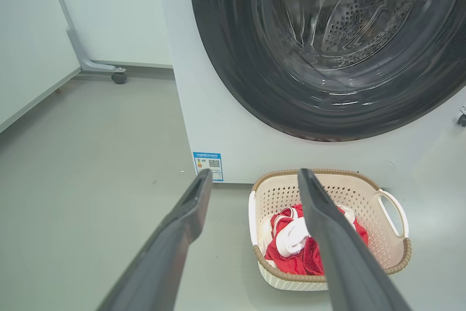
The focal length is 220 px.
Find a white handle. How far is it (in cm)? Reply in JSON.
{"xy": [381, 191], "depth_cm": 46.9}
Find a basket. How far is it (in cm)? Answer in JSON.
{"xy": [354, 192], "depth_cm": 52.4}
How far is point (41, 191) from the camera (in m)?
0.618
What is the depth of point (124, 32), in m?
1.063
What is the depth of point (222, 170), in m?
0.603
